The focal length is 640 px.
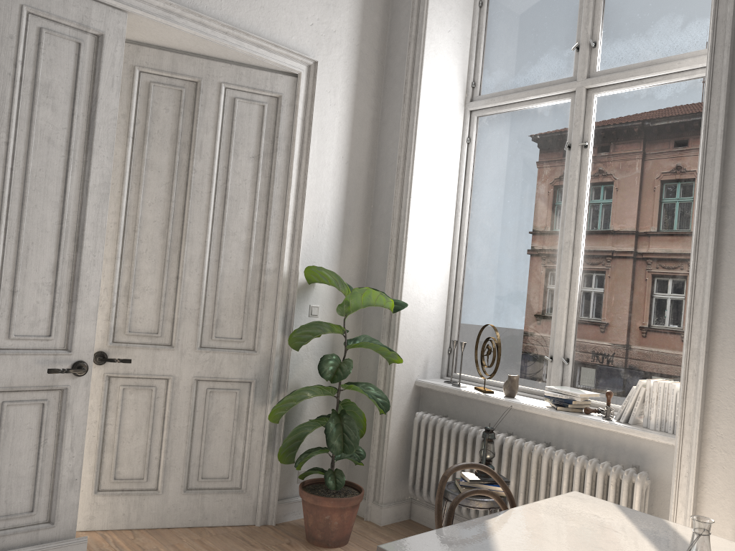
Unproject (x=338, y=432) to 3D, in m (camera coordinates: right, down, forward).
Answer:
(-0.17, 0.87, 3.64)

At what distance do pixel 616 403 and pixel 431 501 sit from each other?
1280mm

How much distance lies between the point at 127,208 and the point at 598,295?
109 inches

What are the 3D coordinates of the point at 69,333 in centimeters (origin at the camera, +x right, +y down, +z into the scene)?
(-148, 26, 317)

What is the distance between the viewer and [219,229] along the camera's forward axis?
3.86m

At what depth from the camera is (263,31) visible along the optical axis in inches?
149

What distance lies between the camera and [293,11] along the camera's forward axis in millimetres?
3927

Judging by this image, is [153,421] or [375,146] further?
[375,146]

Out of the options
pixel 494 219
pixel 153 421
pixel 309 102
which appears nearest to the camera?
pixel 153 421

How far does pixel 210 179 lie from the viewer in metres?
3.82

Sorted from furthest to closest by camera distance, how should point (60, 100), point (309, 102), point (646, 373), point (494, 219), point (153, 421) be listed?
1. point (494, 219)
2. point (309, 102)
3. point (153, 421)
4. point (646, 373)
5. point (60, 100)

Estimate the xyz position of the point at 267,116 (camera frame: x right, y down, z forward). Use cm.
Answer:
(-62, -102, 394)

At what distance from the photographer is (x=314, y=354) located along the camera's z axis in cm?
417

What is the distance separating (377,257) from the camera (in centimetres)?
437

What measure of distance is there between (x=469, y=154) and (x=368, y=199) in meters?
0.78

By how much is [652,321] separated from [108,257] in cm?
306

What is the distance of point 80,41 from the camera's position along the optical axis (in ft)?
10.3

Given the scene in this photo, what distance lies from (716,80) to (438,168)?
186cm

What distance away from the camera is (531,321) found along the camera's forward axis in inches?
158

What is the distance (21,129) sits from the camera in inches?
117

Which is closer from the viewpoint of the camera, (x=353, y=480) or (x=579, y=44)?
(x=579, y=44)

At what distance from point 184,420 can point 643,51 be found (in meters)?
3.42

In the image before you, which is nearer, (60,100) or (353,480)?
(60,100)
